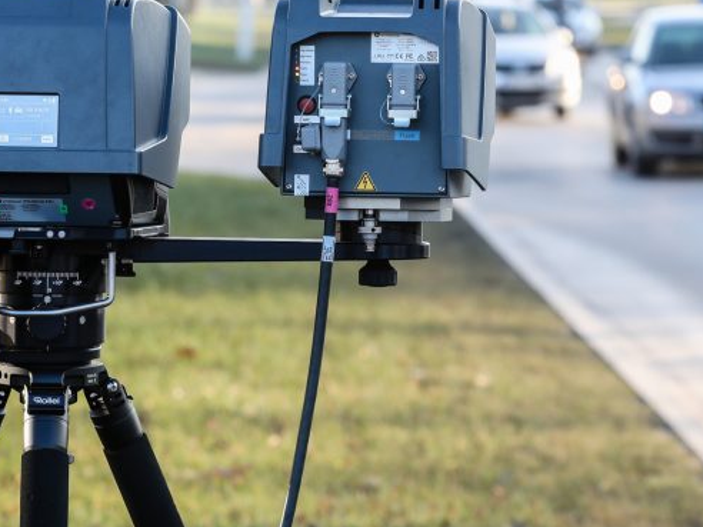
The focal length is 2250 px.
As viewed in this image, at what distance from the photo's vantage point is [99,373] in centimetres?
334

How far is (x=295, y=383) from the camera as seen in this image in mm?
9001

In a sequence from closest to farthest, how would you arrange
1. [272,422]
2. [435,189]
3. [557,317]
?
[435,189] → [272,422] → [557,317]

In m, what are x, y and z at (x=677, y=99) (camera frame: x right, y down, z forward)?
(3.04, -1.53, 20.91)

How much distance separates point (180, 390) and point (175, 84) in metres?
5.50

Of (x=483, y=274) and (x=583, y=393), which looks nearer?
(x=583, y=393)

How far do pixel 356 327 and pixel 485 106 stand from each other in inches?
298

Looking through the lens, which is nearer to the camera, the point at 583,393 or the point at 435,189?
the point at 435,189

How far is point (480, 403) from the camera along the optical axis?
8790mm

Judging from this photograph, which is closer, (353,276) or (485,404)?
(485,404)

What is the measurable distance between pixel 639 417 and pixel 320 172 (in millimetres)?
5691

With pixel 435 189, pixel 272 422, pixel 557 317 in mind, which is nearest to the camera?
pixel 435 189

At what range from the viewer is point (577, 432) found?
27.3ft

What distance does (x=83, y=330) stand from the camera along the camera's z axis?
3280 mm

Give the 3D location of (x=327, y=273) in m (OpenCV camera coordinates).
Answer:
(-0.03, 0.01, 3.29)

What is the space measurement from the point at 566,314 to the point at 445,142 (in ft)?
28.5

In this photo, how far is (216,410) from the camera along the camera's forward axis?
836 centimetres

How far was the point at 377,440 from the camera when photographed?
7.90 m

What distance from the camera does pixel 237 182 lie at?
19768 millimetres

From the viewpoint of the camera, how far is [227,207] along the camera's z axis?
16.9 meters

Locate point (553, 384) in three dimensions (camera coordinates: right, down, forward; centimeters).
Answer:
(84, 51, 941)

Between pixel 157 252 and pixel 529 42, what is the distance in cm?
2777

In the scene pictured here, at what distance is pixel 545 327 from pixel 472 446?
3449 millimetres
